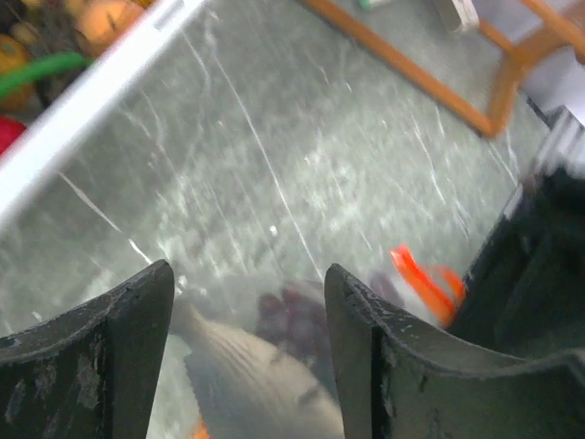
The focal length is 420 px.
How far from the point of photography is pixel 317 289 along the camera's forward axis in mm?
453

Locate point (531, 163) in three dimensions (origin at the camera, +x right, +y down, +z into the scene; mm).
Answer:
(366, -86, 659)

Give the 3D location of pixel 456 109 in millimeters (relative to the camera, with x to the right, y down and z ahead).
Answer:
(230, -155, 598)

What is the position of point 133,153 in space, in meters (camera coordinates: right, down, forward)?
(-0.161, -0.067, 0.409)

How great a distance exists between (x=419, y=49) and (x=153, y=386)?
617 mm

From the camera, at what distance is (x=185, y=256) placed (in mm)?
407

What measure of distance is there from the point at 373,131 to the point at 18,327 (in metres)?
0.447

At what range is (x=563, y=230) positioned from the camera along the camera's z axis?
0.556 feet

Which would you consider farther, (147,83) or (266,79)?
(266,79)

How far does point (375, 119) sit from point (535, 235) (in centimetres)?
39.4

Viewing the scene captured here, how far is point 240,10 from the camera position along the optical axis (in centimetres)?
50.5

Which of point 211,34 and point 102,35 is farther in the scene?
point 211,34

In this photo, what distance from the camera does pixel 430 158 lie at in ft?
1.882

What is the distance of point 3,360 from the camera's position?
5.8 centimetres

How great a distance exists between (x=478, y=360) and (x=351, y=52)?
1.826 feet

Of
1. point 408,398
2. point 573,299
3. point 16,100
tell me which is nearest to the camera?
point 408,398

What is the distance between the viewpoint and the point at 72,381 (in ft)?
0.228

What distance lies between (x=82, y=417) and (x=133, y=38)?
0.275 m

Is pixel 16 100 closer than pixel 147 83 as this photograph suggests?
Yes

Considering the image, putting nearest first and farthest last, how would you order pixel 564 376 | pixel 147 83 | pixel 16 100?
1. pixel 564 376
2. pixel 16 100
3. pixel 147 83

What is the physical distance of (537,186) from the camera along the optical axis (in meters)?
0.181

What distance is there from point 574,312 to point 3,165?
0.954 feet

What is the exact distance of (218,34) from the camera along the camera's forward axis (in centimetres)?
48.4
